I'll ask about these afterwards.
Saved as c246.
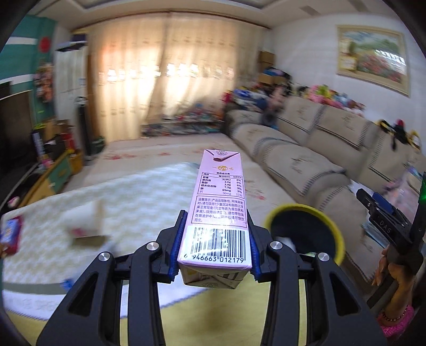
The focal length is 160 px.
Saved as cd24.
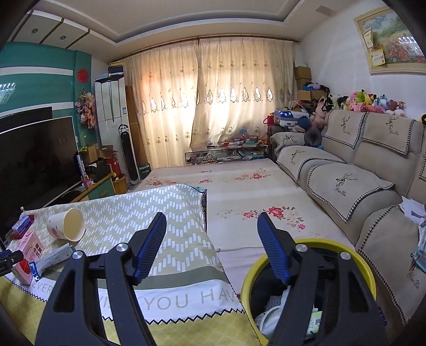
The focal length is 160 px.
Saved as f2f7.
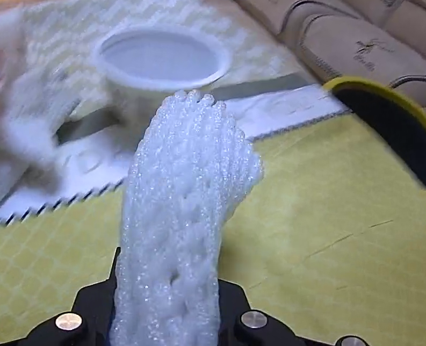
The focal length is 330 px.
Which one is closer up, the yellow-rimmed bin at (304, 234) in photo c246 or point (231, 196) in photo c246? Point (231, 196) in photo c246.
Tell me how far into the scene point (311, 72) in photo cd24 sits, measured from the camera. 2.001 m.
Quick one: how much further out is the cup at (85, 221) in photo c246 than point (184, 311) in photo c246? 0.049 m.
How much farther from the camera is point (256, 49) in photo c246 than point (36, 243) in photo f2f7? 2.069 m.
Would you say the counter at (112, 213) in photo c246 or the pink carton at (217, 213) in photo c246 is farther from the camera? The counter.
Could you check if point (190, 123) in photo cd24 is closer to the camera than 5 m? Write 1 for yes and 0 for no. 1
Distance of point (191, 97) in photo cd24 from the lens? 2.495 m.
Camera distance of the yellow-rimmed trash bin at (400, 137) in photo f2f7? 0.476 m.
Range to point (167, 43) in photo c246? 1.896 m.
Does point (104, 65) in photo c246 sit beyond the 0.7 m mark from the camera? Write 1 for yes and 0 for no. 1
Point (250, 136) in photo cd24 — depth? 2.618 m.
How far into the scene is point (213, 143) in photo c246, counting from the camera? 2.123 m.
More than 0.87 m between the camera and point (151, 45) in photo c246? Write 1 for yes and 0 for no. 1
